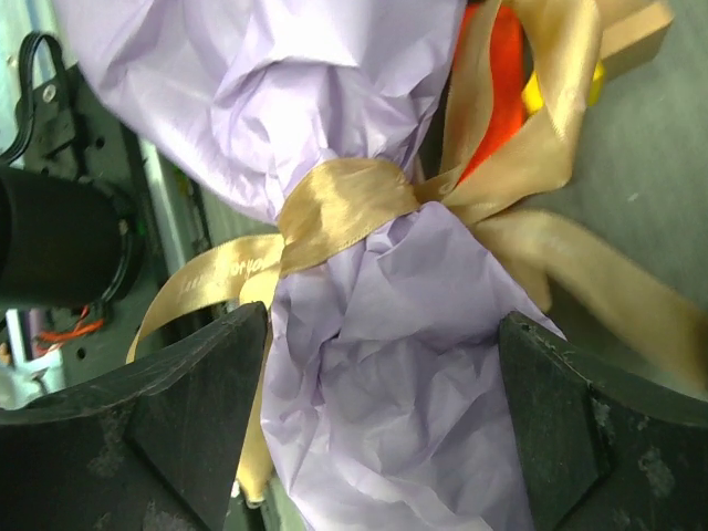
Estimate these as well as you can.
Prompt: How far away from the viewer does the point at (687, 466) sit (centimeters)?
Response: ~5.4 cm.

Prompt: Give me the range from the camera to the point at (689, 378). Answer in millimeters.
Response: ~149 mm.

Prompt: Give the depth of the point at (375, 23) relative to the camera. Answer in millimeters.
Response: ~129 mm.

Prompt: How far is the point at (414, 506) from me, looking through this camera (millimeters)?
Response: ~120 mm.

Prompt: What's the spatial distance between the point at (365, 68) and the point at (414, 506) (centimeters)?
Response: ~11.6 cm.

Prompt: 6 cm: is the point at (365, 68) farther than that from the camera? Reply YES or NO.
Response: YES.

